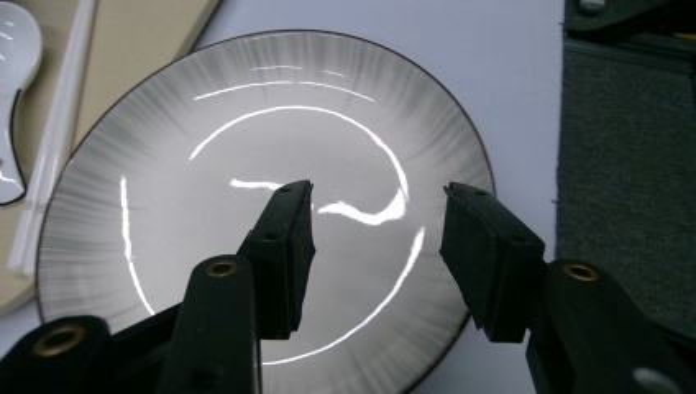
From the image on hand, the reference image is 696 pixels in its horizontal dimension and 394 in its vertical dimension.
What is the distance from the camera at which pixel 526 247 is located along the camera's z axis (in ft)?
0.248

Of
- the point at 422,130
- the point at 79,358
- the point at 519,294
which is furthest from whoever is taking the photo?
the point at 422,130

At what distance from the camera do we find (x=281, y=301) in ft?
0.261

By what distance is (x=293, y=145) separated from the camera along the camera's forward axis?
21.4cm

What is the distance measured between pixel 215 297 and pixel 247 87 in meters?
0.176

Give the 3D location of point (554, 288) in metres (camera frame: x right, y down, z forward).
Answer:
(0.040, 0.018, 0.069)

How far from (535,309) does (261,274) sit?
0.060m

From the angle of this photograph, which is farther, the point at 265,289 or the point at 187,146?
the point at 187,146

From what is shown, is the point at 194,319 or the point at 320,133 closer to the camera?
the point at 194,319

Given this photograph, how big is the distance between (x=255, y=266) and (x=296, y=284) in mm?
11

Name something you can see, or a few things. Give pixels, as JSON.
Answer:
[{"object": "plate", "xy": [204, 148]}]

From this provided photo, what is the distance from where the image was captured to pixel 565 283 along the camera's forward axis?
0.069 metres

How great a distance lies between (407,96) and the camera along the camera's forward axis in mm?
203

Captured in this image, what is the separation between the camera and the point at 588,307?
0.063m

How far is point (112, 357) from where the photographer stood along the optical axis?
63mm

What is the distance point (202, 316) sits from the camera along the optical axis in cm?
6.2

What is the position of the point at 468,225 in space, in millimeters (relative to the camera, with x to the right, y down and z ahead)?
(31, 7, 91)

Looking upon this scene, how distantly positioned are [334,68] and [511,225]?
0.160 m
